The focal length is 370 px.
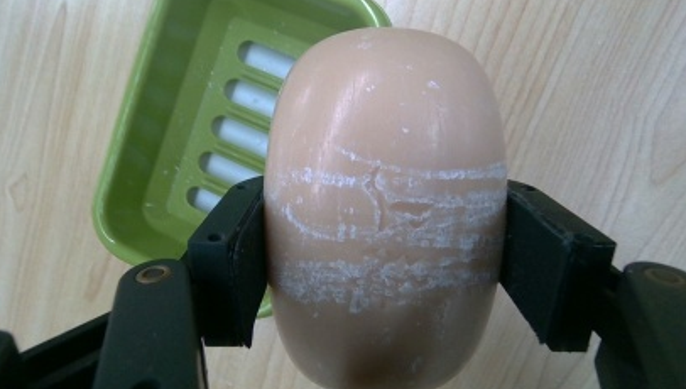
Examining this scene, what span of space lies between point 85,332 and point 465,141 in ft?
0.242

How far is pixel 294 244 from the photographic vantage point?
69 millimetres

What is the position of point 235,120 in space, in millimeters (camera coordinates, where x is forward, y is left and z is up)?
(161, 47, 32)

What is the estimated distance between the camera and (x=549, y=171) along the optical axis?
152mm

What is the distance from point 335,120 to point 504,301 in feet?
0.440

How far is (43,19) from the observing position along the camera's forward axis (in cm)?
18.3

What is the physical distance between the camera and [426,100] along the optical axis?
0.214 ft

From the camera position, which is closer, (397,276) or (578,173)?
(397,276)

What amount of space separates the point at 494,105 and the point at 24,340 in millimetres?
267

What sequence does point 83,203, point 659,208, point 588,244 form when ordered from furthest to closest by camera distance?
point 83,203 > point 659,208 > point 588,244

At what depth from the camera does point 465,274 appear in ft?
0.229

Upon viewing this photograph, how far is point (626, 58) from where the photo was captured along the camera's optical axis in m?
0.144

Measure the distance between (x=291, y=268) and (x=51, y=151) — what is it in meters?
0.187

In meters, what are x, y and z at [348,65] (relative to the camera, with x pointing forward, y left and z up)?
(0.067, -0.001, 0.024)

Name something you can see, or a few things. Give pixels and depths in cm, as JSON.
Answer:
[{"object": "green slotted soap dish", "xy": [179, 122], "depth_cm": 15.7}]

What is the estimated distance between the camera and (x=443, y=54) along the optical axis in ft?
0.230

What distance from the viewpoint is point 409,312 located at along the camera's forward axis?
0.068 m

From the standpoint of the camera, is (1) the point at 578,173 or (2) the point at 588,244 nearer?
(2) the point at 588,244
